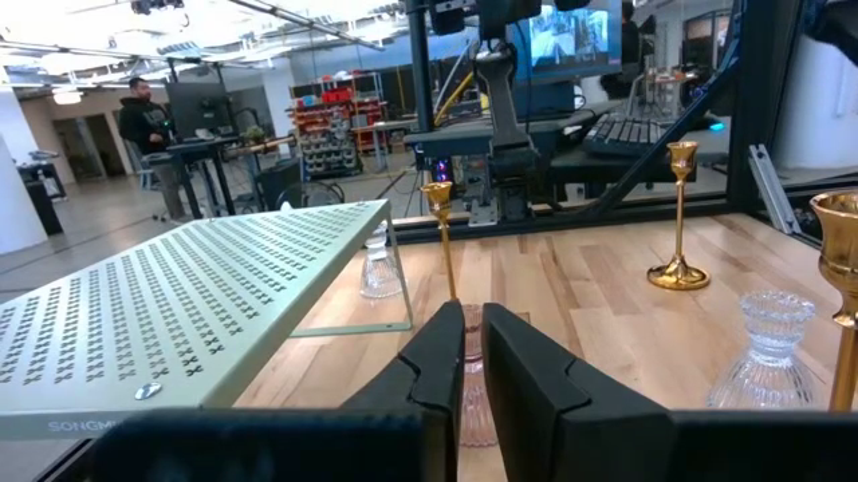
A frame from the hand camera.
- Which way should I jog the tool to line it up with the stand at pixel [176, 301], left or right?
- Left.
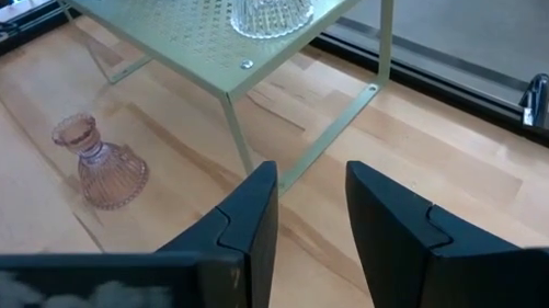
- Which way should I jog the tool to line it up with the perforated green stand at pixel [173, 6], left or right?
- Left.
